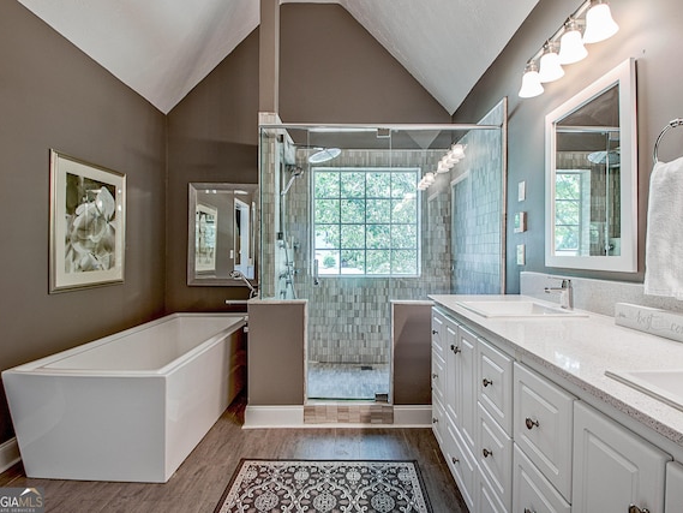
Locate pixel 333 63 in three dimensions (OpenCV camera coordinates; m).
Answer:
(-0.09, -2.07, 3.76)

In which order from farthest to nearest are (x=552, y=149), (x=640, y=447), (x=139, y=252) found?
(x=139, y=252)
(x=552, y=149)
(x=640, y=447)

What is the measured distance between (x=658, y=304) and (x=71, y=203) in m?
3.24

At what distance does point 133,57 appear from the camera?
9.06 ft

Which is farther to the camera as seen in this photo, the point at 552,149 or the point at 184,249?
the point at 184,249

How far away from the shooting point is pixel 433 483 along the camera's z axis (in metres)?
1.83

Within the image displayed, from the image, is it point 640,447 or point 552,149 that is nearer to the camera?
point 640,447

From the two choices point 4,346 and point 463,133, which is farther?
point 463,133

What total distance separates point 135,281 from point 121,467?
1698 mm

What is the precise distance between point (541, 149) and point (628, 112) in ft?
2.07

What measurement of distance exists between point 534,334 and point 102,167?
3060 mm

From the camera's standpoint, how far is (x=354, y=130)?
273cm

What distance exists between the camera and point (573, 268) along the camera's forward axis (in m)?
1.68

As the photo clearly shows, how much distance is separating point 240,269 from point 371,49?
106 inches

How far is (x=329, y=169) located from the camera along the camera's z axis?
300 centimetres

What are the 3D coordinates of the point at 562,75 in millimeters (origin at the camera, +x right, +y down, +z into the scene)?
(1069, -876, 1661)

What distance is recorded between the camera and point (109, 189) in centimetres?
282

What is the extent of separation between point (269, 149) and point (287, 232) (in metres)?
0.65

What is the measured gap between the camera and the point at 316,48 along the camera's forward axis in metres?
3.76

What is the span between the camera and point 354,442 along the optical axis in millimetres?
2250

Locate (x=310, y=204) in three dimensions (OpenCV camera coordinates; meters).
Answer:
(-0.26, -0.43, 2.93)

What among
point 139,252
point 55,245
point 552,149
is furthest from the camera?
point 139,252

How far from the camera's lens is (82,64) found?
8.11 feet
